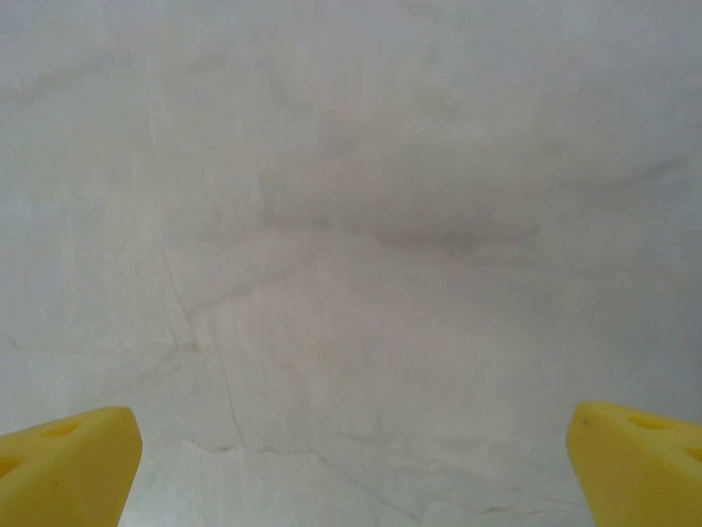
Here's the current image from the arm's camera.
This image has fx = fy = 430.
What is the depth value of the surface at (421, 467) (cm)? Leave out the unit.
21.7
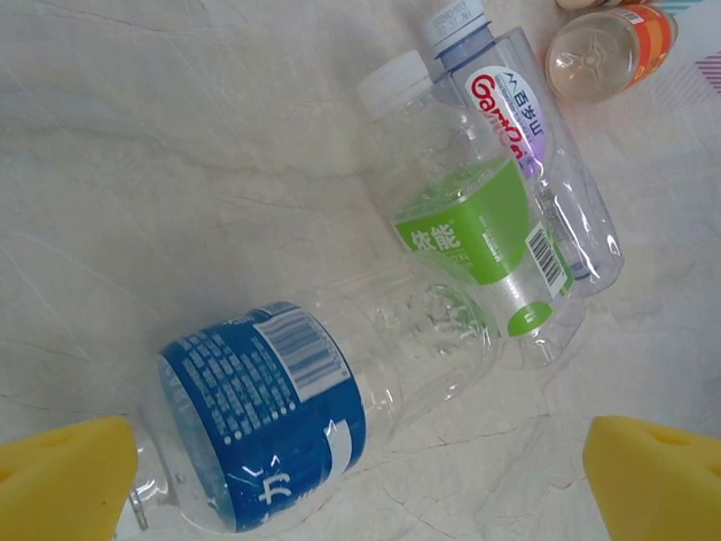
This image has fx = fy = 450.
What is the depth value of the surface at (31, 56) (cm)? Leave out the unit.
15.1
